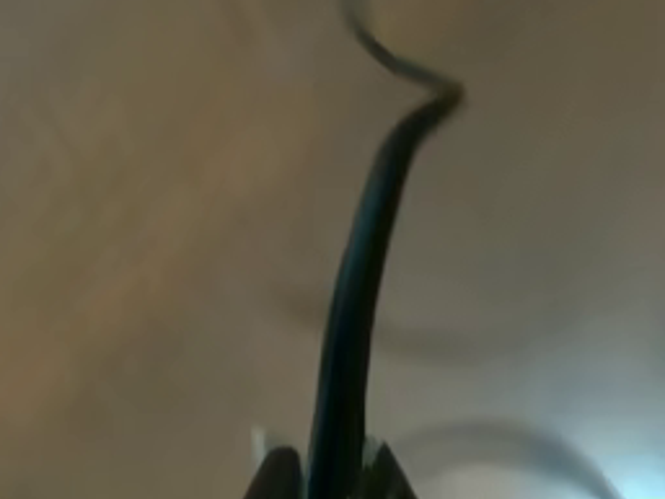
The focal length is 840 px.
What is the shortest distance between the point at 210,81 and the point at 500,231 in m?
0.189

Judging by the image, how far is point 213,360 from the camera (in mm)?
492

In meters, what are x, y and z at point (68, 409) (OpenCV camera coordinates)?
(-0.169, 0.102, 0.534)

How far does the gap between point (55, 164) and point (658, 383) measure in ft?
1.229

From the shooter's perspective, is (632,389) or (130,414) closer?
(632,389)

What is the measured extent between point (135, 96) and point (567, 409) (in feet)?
0.998

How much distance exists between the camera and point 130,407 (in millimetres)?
516

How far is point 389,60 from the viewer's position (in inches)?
17.49

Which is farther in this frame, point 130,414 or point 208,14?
point 130,414

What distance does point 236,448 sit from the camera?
48.8 centimetres

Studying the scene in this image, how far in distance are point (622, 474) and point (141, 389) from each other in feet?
0.906

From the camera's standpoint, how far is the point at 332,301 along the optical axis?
0.462 meters

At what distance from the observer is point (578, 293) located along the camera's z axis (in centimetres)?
41.3

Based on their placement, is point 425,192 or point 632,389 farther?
point 425,192

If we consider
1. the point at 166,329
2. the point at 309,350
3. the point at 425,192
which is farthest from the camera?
the point at 166,329

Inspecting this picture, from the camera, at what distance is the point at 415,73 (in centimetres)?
43.9

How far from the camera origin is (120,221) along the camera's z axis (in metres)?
0.514

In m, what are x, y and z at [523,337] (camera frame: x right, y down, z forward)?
(0.095, 0.044, 0.424)

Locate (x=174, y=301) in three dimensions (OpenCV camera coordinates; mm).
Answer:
(-95, 31, 501)

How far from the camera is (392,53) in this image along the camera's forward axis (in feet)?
1.455

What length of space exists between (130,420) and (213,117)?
19.2 cm

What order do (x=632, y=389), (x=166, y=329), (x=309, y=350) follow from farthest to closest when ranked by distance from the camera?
(x=166, y=329) > (x=309, y=350) > (x=632, y=389)

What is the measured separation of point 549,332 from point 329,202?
133mm
